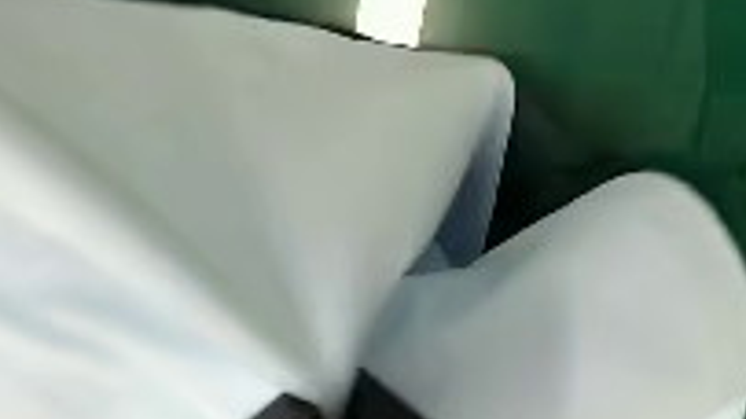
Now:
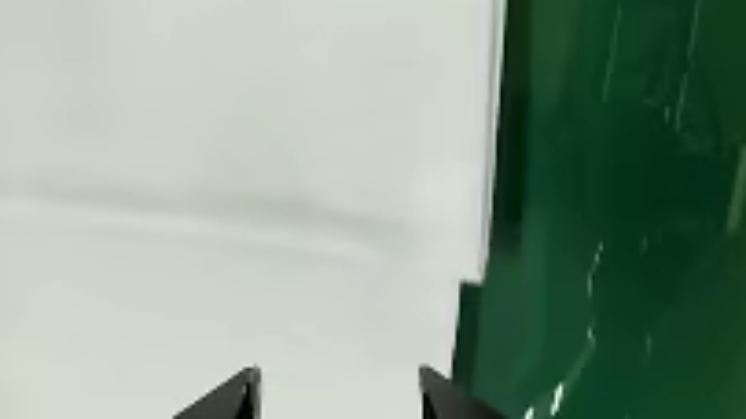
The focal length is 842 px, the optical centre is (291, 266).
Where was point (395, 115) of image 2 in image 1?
out of view
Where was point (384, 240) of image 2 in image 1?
out of view
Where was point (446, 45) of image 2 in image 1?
out of view
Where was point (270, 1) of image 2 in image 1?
out of view
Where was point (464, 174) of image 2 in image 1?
out of view
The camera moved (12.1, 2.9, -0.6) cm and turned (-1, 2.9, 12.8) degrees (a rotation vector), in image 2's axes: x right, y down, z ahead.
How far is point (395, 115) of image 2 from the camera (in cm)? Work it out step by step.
In image 1: out of view, so can't triangulate
Depth by eye: about 23.8 cm
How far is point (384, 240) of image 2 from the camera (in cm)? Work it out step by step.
In image 1: out of view, so can't triangulate
Depth by eye: about 25.1 cm
